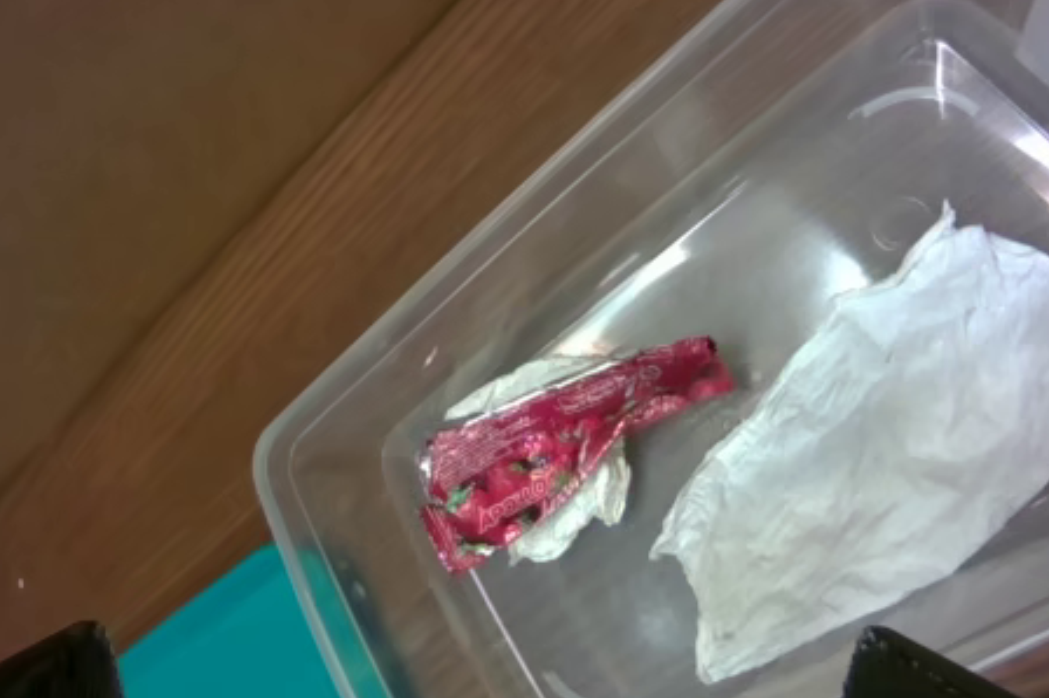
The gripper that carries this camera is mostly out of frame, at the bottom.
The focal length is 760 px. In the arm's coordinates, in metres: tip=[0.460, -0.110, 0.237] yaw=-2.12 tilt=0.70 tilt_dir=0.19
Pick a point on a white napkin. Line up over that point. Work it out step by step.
White napkin: pixel (935, 404)
Where the gripper would land: (772, 517)
Error right in the image ~ 0.055 m
Error up in the image ~ 0.042 m
Image right, in the arm's axes = (cos(yaw), sin(yaw)) = (cos(-2.12), sin(-2.12)) = (-0.522, -0.853)
Image up, in the arm's axes = (-sin(yaw), cos(yaw)) = (0.853, -0.522)
Move = error right * image right + error up * image up = 0.055 * (-0.522, -0.853) + 0.042 * (0.853, -0.522) = (0.007, -0.069) m
New position = tip + move = (0.460, -0.110) + (0.007, -0.069) = (0.467, -0.179) m
Distance to move = sqrt(0.007**2 + (-0.069)**2) = 0.069 m
Lined up before moving (within 0.02 m)? 0.069 >= 0.02, so no
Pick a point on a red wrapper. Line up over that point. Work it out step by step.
Red wrapper: pixel (509, 462)
Where the gripper would land: (772, 517)
Error right in the image ~ -0.099 m
Error up in the image ~ 0.020 m
Image right, in the arm's axes = (cos(yaw), sin(yaw)) = (cos(-2.12), sin(-2.12)) = (-0.522, -0.853)
Image up, in the arm's axes = (-sin(yaw), cos(yaw)) = (0.853, -0.522)
Move = error right * image right + error up * image up = -0.099 * (-0.522, -0.853) + 0.020 * (0.853, -0.522) = (0.069, 0.074) m
New position = tip + move = (0.460, -0.110) + (0.069, 0.074) = (0.529, -0.036) m
Distance to move = sqrt(0.069**2 + 0.074**2) = 0.101 m
Lined up before moving (within 0.02 m)? 0.101 >= 0.02, so no
